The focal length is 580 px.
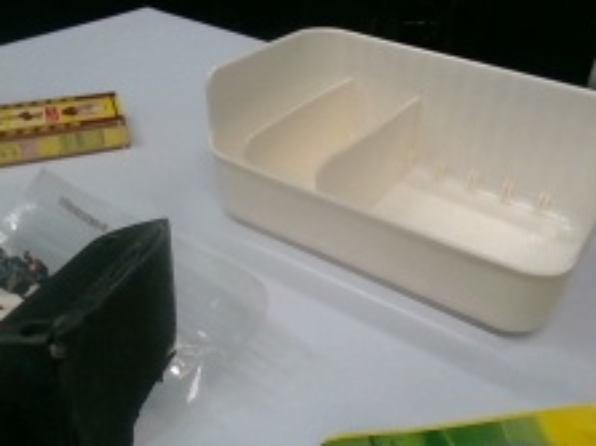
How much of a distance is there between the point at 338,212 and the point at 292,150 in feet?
0.278

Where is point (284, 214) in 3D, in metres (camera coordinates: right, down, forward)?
(-0.007, -0.005, 0.344)

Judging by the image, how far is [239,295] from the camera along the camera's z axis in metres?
0.325

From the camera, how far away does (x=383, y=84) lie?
41.3cm

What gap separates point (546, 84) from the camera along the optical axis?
35.1 cm

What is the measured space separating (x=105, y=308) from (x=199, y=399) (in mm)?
207

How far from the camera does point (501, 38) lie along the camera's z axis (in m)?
1.826

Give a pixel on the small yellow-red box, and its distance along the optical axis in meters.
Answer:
[38,132], 0.433 meters

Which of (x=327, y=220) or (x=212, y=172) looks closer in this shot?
(x=327, y=220)

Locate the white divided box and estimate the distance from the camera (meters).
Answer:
(426, 172), 0.417 meters

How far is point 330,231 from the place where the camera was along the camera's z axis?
0.328 metres

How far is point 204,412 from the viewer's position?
26.2cm

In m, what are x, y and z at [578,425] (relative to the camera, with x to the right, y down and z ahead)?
(0.118, 0.086, 0.236)

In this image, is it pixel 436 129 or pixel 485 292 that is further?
pixel 436 129

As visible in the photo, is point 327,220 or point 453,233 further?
point 453,233

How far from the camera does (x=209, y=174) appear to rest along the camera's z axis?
43.0 cm

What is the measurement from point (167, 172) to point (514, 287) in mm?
263

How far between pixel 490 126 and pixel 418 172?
0.062 meters

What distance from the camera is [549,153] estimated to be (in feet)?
1.196
